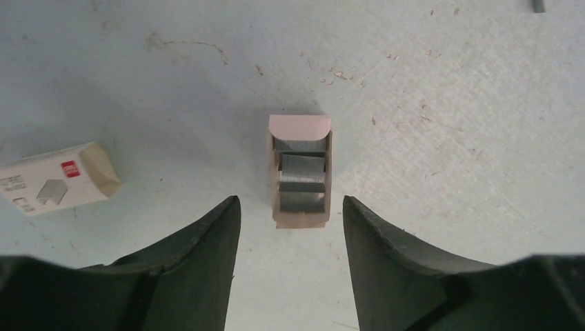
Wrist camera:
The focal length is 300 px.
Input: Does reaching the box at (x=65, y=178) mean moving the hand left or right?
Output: Left
